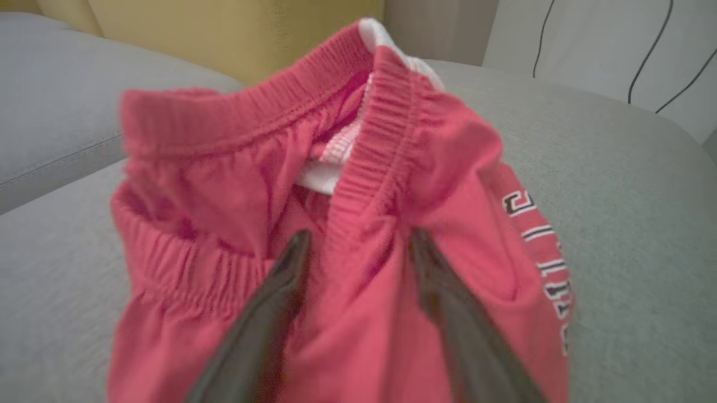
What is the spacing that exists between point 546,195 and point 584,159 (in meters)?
0.09

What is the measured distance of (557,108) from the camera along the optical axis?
0.33m

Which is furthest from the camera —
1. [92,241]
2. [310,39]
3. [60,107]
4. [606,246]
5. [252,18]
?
[310,39]

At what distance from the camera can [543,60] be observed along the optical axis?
636 millimetres

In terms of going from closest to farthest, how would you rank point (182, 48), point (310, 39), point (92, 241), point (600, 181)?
point (92, 241)
point (600, 181)
point (310, 39)
point (182, 48)

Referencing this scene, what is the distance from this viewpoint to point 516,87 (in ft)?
1.25

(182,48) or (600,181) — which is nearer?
(600,181)

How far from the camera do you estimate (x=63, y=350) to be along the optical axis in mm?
96

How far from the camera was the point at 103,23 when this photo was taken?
79.8 cm

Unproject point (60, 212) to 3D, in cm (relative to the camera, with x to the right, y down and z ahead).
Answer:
(-17.9, -0.1, 15.5)

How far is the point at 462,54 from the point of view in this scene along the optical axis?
2.066 feet

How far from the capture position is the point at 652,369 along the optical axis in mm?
110

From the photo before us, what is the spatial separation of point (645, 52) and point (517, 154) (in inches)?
24.90

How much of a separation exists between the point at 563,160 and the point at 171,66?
637 millimetres

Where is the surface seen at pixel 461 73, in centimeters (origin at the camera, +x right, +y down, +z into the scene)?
(16.2, -22.1, 42.5)

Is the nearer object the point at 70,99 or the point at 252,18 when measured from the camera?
the point at 70,99

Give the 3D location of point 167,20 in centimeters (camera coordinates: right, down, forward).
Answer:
(-40.8, -41.3, 55.9)

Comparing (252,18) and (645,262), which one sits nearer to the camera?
(645,262)

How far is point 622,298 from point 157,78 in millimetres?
596

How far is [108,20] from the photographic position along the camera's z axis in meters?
0.76

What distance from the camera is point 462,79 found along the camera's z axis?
1.289ft

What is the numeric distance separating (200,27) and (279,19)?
0.18 m

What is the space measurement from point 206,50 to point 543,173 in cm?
61.3
